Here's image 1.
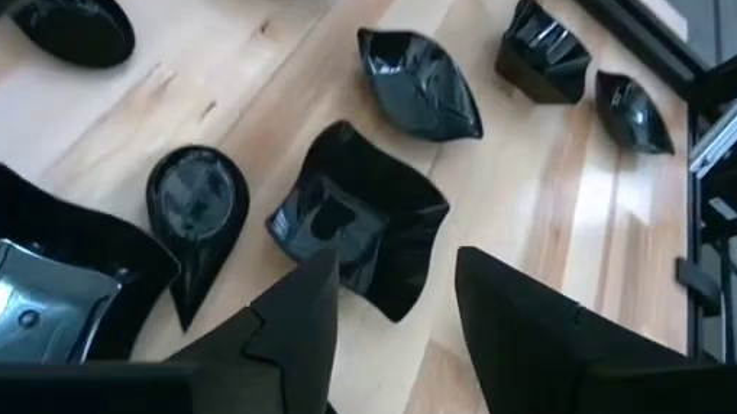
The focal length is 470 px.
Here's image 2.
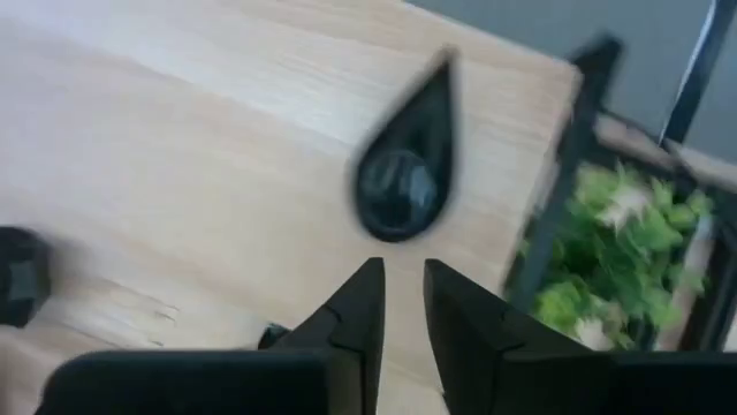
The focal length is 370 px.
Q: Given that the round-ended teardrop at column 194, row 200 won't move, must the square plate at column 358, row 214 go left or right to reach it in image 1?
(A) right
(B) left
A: B
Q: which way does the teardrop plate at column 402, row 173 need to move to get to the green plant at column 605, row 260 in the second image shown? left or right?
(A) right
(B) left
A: A
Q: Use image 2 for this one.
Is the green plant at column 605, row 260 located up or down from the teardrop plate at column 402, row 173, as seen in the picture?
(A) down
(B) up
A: A
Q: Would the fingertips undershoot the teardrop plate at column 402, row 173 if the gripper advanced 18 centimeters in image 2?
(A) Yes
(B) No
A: B
